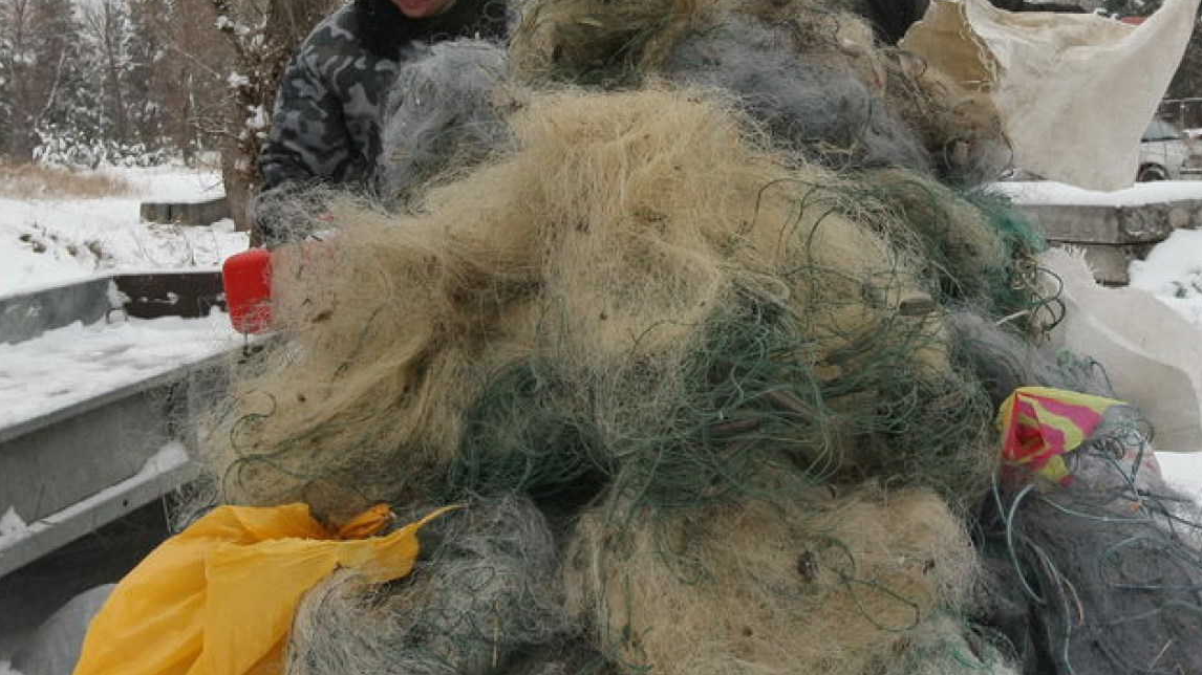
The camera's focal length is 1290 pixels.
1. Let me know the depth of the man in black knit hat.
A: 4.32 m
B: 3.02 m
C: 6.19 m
B: 3.02 m
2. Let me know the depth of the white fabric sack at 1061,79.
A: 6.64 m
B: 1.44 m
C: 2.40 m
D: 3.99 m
C: 2.40 m
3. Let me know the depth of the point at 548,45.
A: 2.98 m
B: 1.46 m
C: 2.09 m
C: 2.09 m
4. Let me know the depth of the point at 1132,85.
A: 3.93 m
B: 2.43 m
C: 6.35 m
B: 2.43 m
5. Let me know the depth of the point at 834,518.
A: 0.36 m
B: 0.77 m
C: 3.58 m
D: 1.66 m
D: 1.66 m
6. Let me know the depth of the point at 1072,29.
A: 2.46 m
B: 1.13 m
A: 2.46 m
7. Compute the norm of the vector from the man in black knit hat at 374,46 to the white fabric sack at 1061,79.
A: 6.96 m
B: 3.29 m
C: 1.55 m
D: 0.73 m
C: 1.55 m
